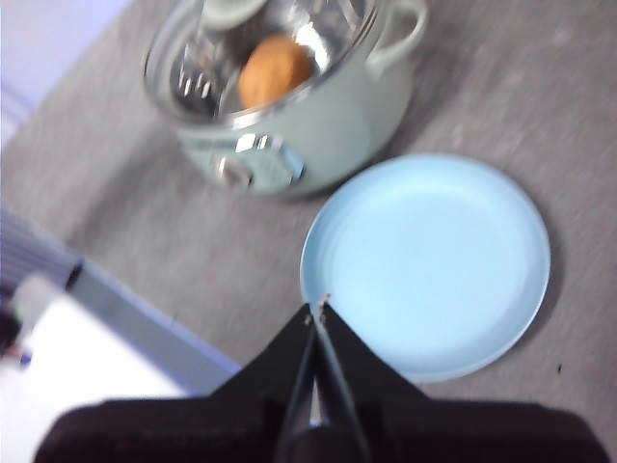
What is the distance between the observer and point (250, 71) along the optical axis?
0.424 meters

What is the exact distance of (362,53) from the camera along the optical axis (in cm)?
34.1

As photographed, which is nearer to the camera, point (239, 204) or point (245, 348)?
point (245, 348)

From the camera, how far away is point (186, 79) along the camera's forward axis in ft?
1.465

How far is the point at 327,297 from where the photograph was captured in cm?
38.8

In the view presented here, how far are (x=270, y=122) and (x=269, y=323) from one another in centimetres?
18.4

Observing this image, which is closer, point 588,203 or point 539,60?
point 588,203

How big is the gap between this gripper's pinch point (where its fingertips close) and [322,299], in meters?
0.256

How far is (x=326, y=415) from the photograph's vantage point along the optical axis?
0.105 m

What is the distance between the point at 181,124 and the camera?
1.233 feet

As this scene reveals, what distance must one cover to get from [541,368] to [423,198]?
0.549ft

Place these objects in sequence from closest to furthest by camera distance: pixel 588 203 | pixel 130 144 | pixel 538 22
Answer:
pixel 588 203 → pixel 538 22 → pixel 130 144

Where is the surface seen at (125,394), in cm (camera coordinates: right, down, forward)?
(-18.9, 16.4, 43.3)

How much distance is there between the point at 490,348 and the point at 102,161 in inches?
21.84

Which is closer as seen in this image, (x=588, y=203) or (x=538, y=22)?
(x=588, y=203)

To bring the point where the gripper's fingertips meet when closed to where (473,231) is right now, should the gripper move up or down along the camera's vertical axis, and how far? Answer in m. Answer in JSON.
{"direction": "up", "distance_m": 0.024}

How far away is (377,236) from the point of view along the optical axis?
0.400 meters

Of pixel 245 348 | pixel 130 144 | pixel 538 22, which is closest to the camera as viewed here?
pixel 245 348

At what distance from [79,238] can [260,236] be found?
267 mm

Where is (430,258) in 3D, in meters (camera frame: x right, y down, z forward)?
(0.098, 0.025, 0.372)

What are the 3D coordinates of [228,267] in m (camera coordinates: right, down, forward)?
(-0.091, 0.039, 0.453)

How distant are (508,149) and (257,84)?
240mm

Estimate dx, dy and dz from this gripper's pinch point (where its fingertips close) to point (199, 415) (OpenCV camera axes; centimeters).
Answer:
(-1.5, -0.3, -7.9)

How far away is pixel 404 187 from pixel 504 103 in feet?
0.413

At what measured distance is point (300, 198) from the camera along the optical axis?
18.08 inches

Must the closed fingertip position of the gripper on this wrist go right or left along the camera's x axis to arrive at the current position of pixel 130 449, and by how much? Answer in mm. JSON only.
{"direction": "left", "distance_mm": 22}

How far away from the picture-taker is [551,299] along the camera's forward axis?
0.327 m
